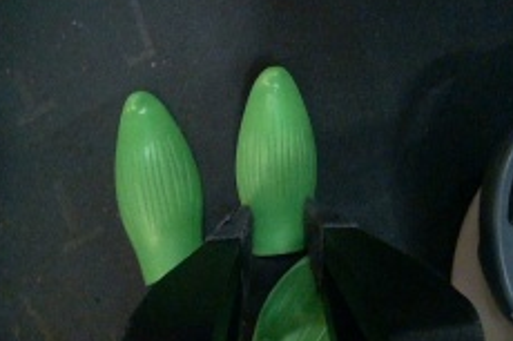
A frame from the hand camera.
the corn husk width across: 3 centimeters
range the black table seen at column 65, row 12 to the corn husk seen at column 279, row 150: 9 centimeters
the corn husk distance from viewpoint: 13 centimeters
